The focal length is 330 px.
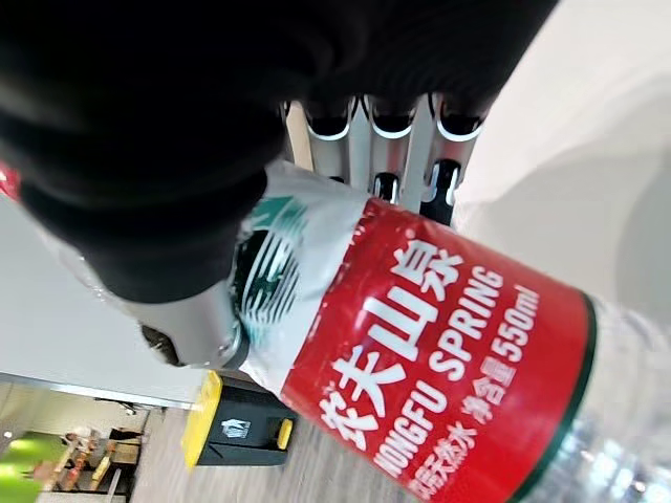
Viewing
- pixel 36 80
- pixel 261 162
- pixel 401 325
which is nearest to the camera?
pixel 36 80

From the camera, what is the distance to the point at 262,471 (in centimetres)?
137.1

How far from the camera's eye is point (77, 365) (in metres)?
1.377

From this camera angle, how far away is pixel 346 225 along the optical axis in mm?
96

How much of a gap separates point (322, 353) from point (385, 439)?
2.7cm

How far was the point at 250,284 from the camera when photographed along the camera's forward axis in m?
0.097

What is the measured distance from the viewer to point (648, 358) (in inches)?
3.09

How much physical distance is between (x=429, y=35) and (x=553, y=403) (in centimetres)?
8.0

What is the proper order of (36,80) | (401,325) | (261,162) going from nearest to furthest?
(36,80) → (261,162) → (401,325)

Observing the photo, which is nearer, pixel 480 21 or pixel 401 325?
pixel 480 21

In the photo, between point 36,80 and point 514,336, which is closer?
point 36,80

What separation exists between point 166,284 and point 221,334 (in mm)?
30

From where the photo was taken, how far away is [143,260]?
61 mm

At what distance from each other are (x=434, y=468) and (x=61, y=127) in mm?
101

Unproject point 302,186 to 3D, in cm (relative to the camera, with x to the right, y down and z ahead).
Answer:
(-0.5, -2.5, 10.4)

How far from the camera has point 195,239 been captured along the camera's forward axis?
0.200 feet

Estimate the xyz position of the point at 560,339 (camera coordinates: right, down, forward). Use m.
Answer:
(0.057, 0.017, 0.078)

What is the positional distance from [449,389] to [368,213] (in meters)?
0.052

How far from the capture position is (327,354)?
8.9 cm

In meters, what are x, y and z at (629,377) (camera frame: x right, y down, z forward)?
(0.072, 0.026, 0.076)

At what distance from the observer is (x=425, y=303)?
0.085 m

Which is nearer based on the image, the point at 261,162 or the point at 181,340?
the point at 261,162
